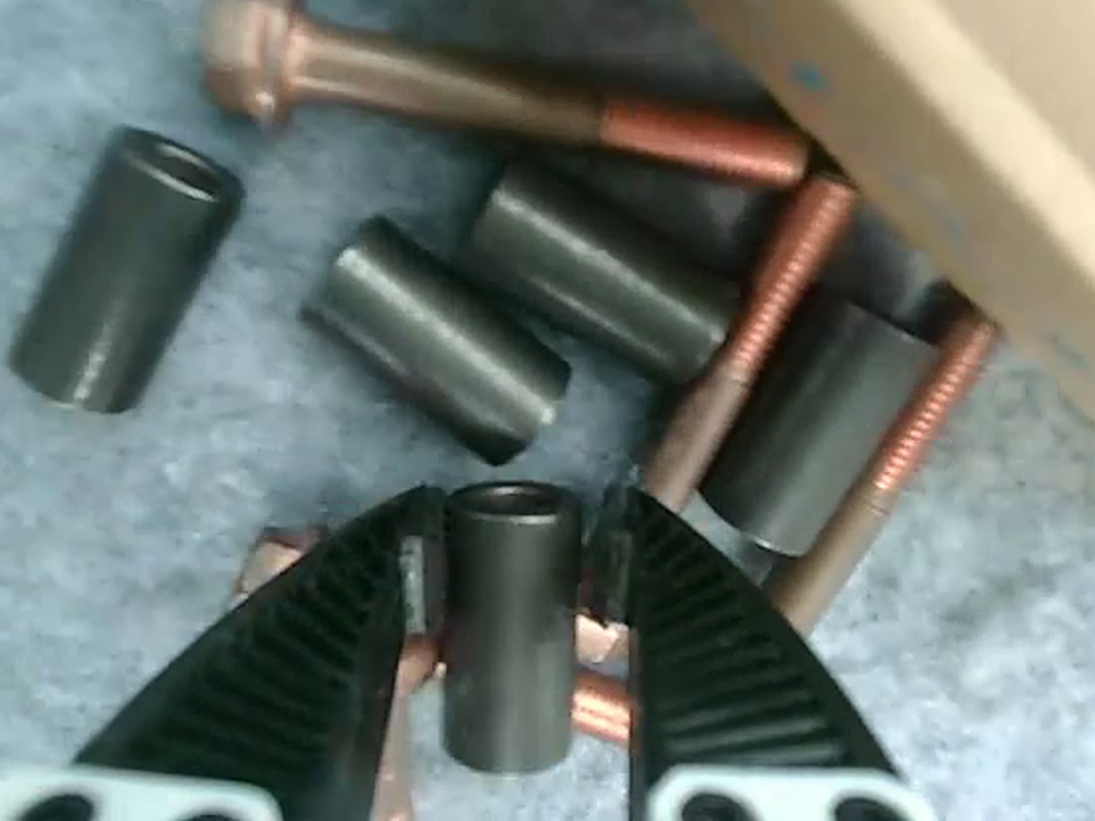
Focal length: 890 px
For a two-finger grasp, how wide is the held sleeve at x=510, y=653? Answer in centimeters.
1.6
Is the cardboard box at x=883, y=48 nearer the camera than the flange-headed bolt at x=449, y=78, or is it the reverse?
cardboard box
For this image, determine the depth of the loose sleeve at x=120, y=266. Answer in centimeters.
11.0
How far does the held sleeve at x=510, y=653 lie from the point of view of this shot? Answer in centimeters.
11.2
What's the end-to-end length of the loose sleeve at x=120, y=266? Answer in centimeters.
3.6
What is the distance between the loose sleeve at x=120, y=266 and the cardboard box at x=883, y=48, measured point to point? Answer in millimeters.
88
